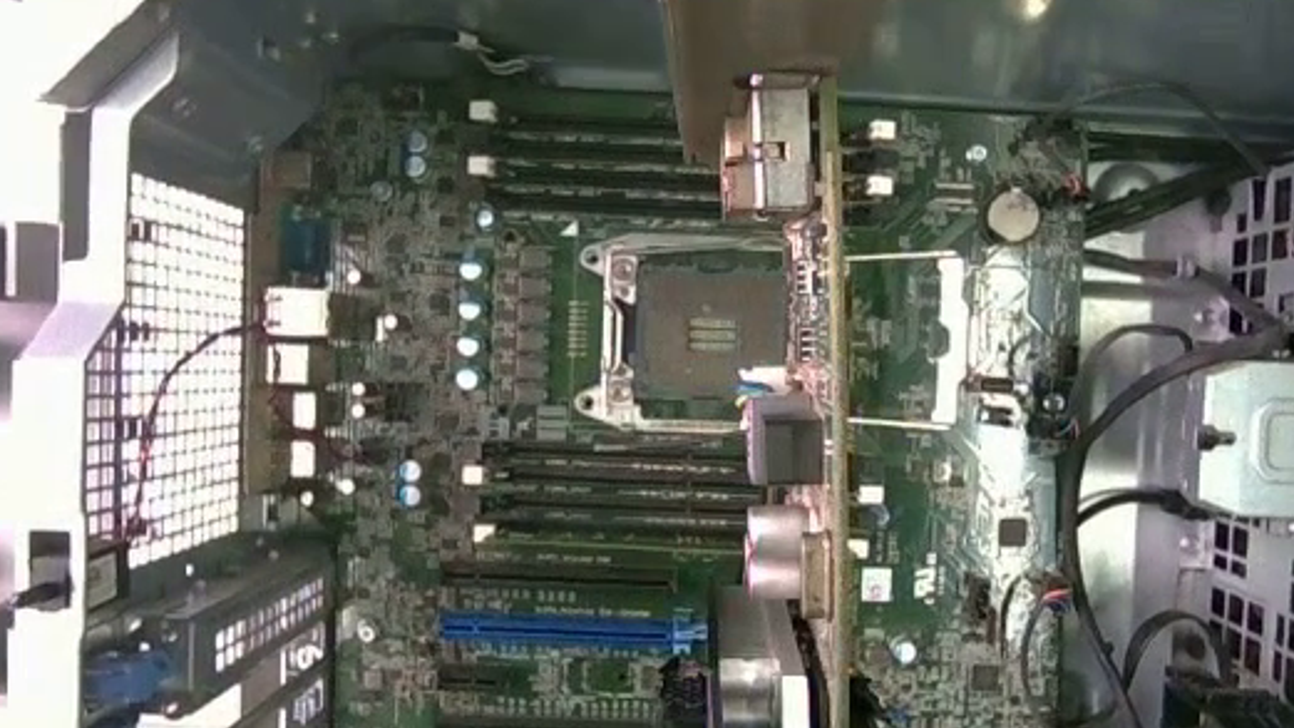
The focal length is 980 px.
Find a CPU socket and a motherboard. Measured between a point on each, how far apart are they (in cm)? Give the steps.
CPU socket: pixel (691, 301), depth ~ 37.4 cm
Motherboard: pixel (560, 331), depth ~ 37.6 cm
Offset in the image plane ~ 5.2 cm
Depth offset = 37.6 - 37.4 = 0.2 cm
Distance = sqrt(offset in the image plane**2 + depth offset**2) = sqrt(5.2**2 + 0.2**2) = 5.2 cm
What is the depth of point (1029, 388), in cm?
37.8
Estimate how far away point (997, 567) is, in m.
0.383
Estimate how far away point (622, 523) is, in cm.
37.7
